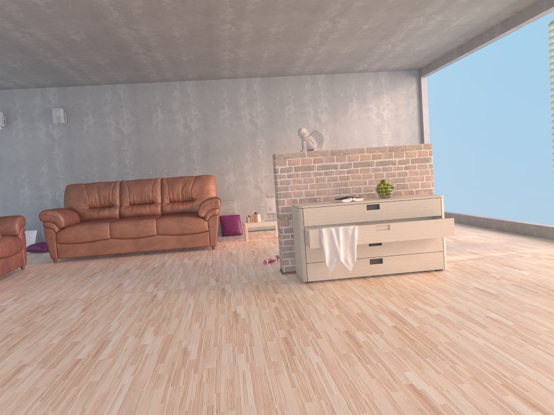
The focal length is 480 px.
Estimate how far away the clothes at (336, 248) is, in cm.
356.9
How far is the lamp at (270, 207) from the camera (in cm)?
692.9
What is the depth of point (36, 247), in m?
7.026
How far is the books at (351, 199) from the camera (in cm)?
393.7
